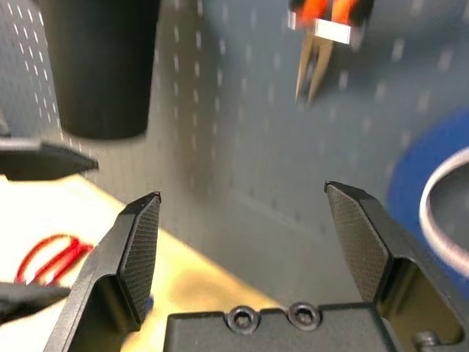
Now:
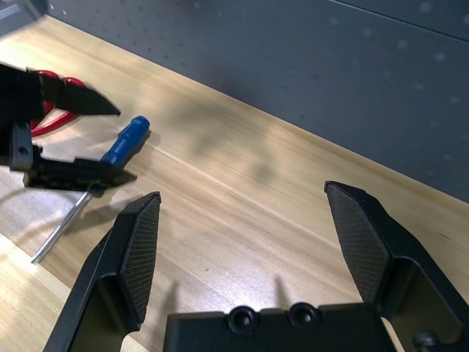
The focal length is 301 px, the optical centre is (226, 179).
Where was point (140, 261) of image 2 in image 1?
on the gripper
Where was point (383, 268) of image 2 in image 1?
on the gripper
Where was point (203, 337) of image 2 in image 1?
on the gripper
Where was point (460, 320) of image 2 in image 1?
on the gripper
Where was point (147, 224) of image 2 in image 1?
on the gripper
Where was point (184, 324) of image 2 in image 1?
on the gripper
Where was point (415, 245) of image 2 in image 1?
on the gripper
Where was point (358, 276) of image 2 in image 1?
on the gripper
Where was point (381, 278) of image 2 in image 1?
on the gripper
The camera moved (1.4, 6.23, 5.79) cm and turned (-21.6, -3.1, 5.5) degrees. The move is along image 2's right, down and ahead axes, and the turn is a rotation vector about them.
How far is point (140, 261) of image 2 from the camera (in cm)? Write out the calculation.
Match in image 1: it moves with the camera, so can't triangulate
Depth by eye ≈ 9.8 cm
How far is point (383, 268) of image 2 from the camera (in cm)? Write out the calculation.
Match in image 1: it moves with the camera, so can't triangulate
Depth by eye ≈ 8.0 cm
